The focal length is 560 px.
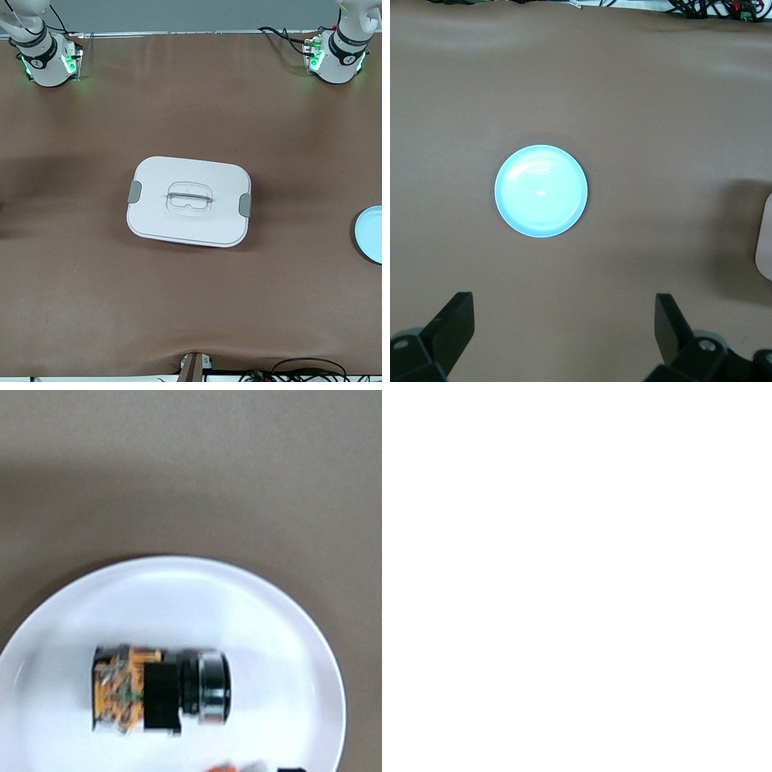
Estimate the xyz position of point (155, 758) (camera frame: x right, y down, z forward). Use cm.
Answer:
(-1.9, 9.6, 30.4)

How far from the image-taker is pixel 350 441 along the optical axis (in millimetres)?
280

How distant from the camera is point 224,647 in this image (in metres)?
0.293

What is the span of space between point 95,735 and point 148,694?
0.049m

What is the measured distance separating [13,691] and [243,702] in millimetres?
120

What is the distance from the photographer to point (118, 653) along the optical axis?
0.280 m

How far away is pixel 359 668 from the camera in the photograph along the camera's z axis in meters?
0.311

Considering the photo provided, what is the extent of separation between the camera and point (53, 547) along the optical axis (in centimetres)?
27.3

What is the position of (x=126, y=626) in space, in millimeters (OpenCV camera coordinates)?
(-33, 23, 283)

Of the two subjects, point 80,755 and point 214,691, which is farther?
point 80,755

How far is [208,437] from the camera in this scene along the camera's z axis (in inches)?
10.64

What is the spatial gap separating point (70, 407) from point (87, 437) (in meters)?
0.015

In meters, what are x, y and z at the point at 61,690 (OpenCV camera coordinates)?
(-0.067, 0.056, 0.286)

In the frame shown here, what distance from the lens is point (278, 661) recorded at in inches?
11.73

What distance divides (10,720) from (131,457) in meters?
0.146

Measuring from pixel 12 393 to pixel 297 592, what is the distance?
0.561 feet

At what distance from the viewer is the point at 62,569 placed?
0.909 feet

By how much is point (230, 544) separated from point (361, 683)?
4.21 inches

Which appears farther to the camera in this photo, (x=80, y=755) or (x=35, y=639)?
(x=80, y=755)

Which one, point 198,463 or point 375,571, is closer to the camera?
point 198,463

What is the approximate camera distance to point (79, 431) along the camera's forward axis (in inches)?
10.28
